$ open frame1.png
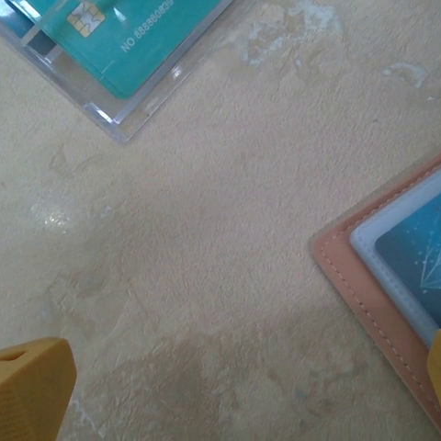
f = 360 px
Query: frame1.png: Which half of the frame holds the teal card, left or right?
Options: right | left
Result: left
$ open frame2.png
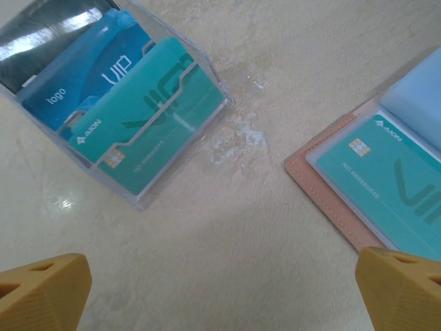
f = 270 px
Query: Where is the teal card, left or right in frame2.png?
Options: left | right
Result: right
